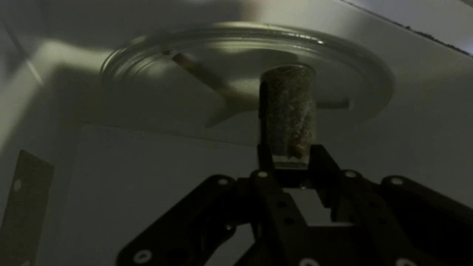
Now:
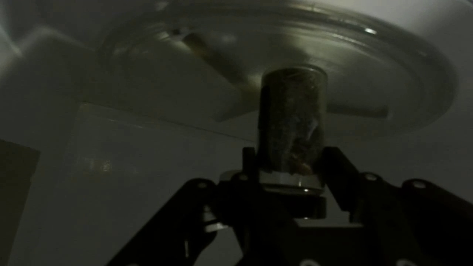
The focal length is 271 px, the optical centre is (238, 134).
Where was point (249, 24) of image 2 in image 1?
[223, 43]
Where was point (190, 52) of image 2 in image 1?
[179, 68]
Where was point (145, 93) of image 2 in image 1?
[142, 106]
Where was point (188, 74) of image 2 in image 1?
[179, 86]
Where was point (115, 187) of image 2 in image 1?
[118, 195]
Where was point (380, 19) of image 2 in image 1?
[320, 31]
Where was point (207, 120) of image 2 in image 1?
[198, 127]
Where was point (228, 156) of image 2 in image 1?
[221, 160]
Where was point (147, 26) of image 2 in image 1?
[144, 50]
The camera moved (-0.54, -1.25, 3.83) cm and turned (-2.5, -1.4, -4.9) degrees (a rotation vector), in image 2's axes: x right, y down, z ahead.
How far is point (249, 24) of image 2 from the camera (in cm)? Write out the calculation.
Match in image 1: (223, 43)
Lens distortion: small
Corrected for the turn = (223, 43) rotated by (2.5, 1.4, 4.9) degrees = (238, 29)
Parallax in x = 238 - 249 = -11 px
Pixels from centre = 238 - 238 = 0 px
Depth = (focal length · move right - pixels from centre · move ahead) / parallax = (271 · (-0.54) - 0 · 3.83) / (-11) = (-146.34 - 0) / (-11) = -146.34 / (-11) = 13.3 cm
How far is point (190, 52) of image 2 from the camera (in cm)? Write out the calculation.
Match in image 1: (179, 68)
Lens distortion: small
Corrected for the turn = (179, 68) rotated by (2.5, 1.4, 4.9) degrees = (192, 51)
Parallax in x = 192 - 190 = 2 px, too small to triangulate
Depth ≈ 17.2 cm
